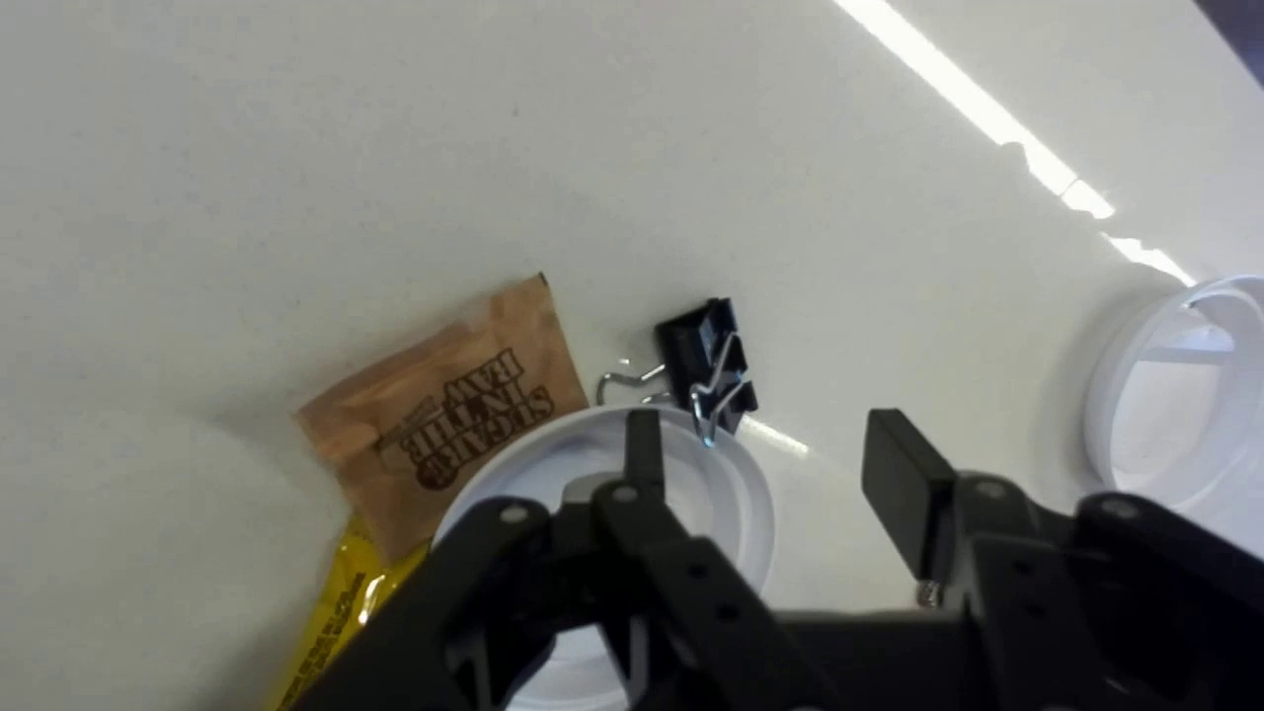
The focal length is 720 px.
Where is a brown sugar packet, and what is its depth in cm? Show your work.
Position in the image: (445, 415)
Opposite edges: (342, 488), (567, 349)
Size in the image = √((567 - 342)² + (488 - 349)²) = 264 px
Actual size ≈ 5.8 cm
Distance from the camera = focal length × actual size / size in the image = 720 × 5.8 / 264 = 15.8 cm
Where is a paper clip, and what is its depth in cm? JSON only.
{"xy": [702, 346], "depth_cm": 18.4}
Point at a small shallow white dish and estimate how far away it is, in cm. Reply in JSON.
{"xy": [755, 509], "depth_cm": 19.6}
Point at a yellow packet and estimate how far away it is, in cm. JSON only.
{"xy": [342, 602], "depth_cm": 16.6}
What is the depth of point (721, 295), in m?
0.190
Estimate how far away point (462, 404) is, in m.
0.164
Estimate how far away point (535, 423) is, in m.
0.175
